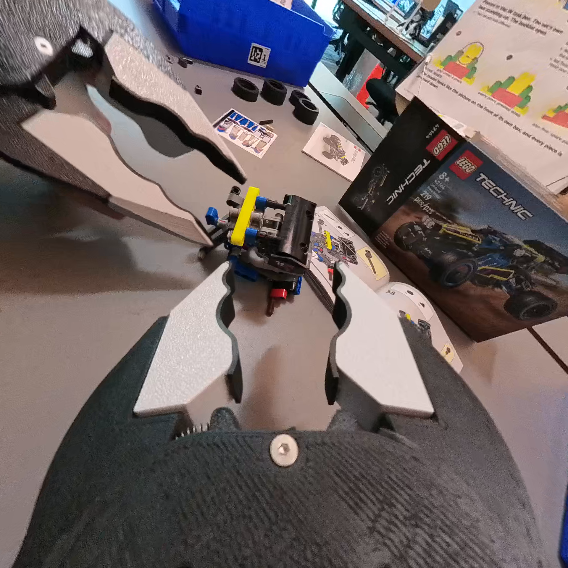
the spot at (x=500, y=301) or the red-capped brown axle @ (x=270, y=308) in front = red-capped brown axle @ (x=270, y=308)
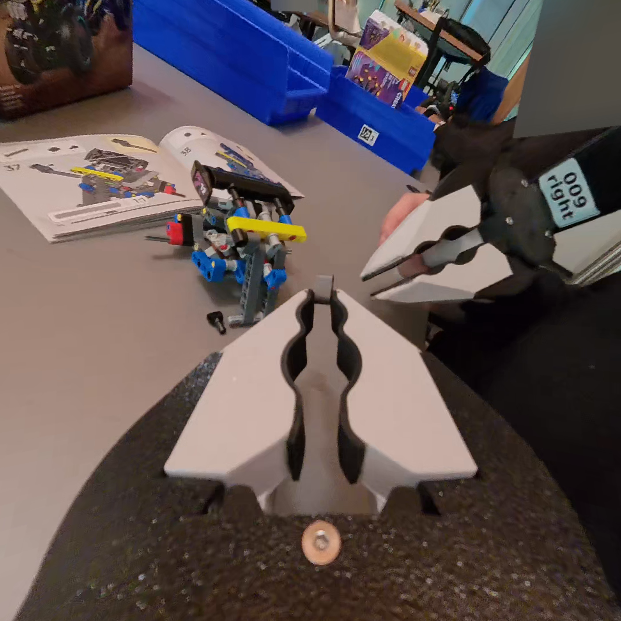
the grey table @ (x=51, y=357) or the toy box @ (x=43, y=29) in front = grey table
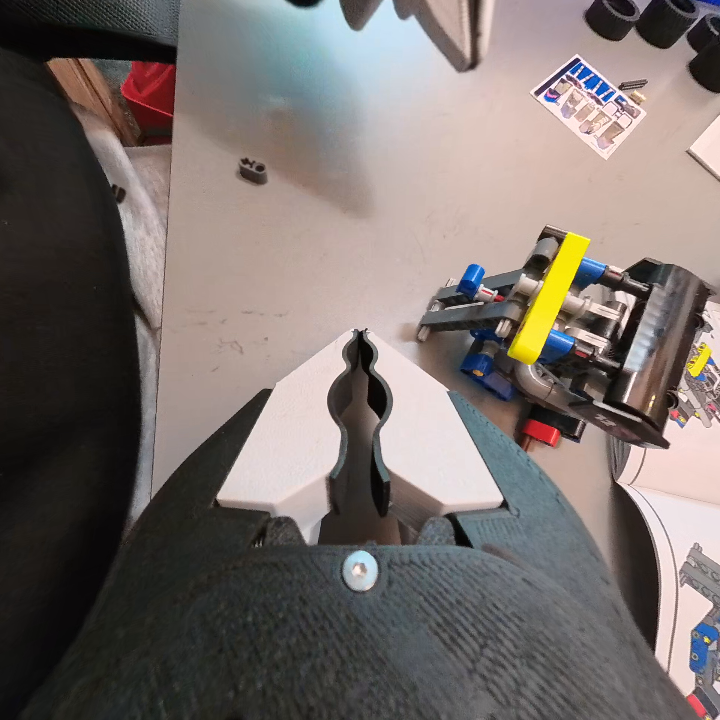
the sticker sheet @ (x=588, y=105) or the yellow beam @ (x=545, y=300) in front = yellow beam
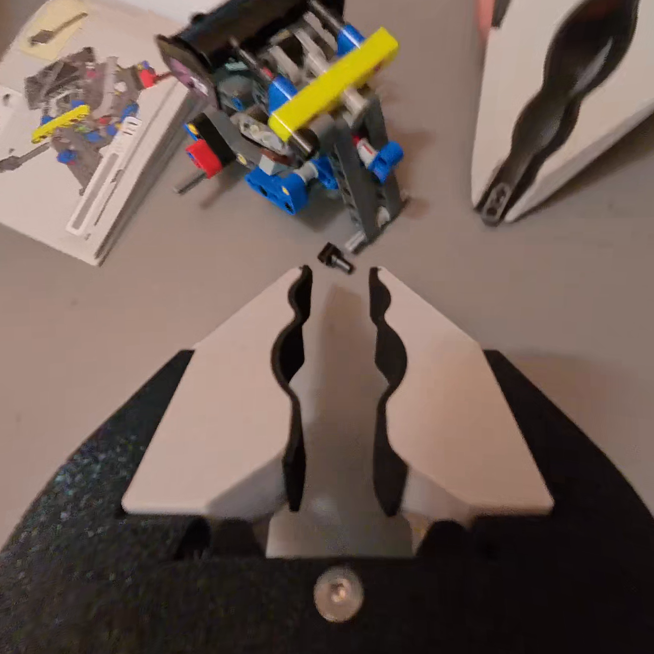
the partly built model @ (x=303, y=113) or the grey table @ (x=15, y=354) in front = partly built model
